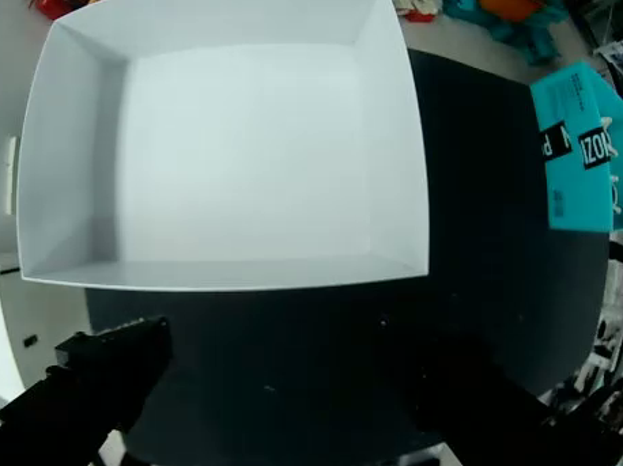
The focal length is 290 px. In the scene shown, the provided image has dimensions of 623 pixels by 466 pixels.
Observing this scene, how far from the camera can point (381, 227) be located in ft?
1.04

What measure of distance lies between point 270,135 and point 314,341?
267 mm

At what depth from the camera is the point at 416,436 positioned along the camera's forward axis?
396 mm

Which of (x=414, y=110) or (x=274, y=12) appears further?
(x=274, y=12)

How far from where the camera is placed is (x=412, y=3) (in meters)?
1.01

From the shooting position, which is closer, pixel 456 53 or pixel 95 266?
pixel 95 266

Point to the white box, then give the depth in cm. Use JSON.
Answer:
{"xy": [75, 160], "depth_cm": 25.9}

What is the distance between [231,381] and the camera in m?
0.34

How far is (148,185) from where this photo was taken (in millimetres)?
314

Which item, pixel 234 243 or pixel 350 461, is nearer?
pixel 234 243

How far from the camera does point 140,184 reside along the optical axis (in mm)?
312

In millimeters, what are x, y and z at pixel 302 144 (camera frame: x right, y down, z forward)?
(-9, -107, 339)

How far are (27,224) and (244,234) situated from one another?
0.827 ft

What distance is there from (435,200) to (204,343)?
0.36 metres

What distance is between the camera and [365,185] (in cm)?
35.4

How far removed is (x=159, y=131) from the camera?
0.31 metres

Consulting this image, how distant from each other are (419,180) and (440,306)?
23.8 cm

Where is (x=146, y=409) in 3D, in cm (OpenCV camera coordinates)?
(-24.2, 28.0, 32.7)
